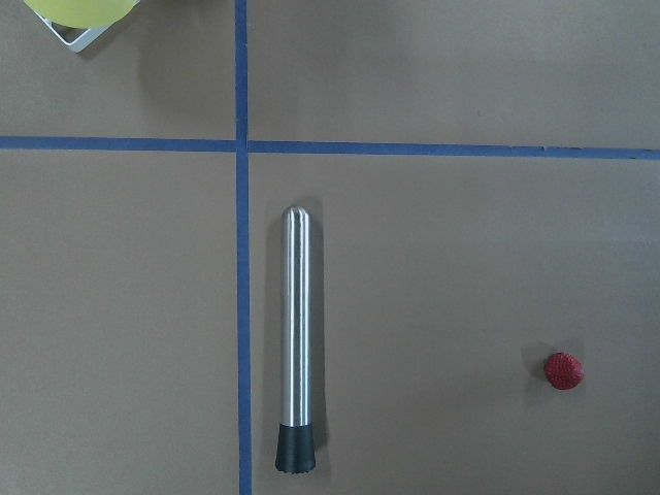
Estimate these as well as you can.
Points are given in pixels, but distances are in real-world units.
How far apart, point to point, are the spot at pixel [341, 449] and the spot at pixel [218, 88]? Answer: approximately 31.6cm
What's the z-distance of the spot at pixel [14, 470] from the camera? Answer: approximately 36.7cm
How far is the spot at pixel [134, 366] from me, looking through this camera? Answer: approximately 38.0cm
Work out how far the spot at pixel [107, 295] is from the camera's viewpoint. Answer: approximately 37.8cm
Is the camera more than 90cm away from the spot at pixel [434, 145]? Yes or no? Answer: no
